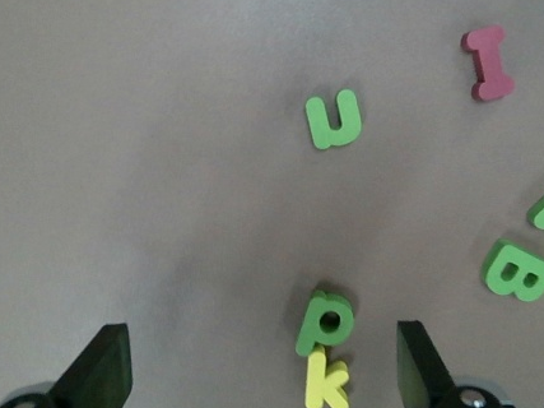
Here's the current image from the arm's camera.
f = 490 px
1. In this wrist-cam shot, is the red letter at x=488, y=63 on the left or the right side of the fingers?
Easy: right.
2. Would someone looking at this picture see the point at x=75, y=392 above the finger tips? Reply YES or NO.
NO.
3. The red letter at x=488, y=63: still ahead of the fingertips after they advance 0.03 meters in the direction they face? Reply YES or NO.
YES
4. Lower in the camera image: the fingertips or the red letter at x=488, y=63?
In the camera image, the fingertips appear lower than the red letter at x=488, y=63.
